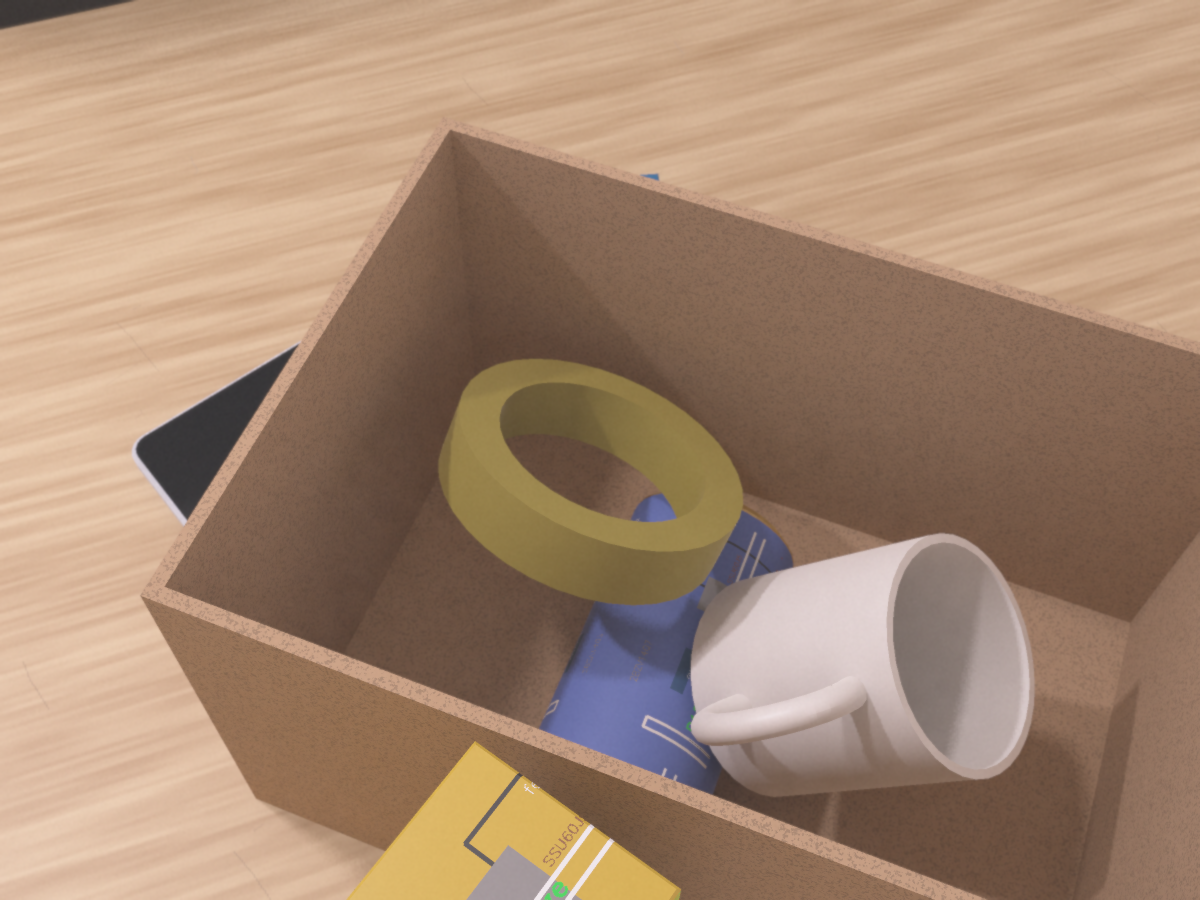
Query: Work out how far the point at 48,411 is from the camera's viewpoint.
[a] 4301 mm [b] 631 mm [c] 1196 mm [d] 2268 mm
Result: b
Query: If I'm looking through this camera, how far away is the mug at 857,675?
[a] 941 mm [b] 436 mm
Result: b
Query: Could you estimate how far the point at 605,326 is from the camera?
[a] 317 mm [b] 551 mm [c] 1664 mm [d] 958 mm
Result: b
